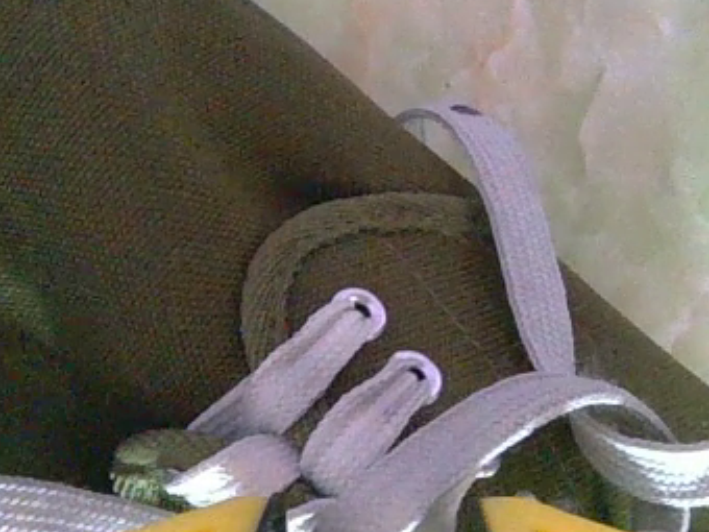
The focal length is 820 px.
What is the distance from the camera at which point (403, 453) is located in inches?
3.90

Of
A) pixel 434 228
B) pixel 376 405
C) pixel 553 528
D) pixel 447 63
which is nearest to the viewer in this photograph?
pixel 553 528

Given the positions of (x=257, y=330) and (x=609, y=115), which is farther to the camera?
(x=609, y=115)

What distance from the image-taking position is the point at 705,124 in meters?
0.21

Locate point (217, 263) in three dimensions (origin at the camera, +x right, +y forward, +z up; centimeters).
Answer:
(-1.9, 11.3, 0.0)

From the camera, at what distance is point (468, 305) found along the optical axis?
0.12 metres

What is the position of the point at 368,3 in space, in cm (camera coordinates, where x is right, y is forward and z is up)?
(0.3, 17.2, 5.6)

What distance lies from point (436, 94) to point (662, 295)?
77 mm

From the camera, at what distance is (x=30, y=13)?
0.11m

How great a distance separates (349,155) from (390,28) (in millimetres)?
60

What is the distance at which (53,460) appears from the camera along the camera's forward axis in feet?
0.38

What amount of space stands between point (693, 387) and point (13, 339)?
110 millimetres

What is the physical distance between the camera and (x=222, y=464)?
103mm

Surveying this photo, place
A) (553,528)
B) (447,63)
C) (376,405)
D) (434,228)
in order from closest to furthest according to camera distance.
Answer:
(553,528) < (376,405) < (434,228) < (447,63)

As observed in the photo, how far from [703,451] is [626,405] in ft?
0.04

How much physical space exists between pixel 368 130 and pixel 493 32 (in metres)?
0.07

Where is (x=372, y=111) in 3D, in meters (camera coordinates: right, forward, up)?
(0.003, 0.131, 0.025)

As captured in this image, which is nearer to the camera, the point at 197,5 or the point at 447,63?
the point at 197,5

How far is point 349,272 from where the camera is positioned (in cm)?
11.6

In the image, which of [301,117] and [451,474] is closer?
[451,474]

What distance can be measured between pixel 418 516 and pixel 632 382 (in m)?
0.06

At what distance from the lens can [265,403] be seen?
10.6cm

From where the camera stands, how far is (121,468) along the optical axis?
0.367ft
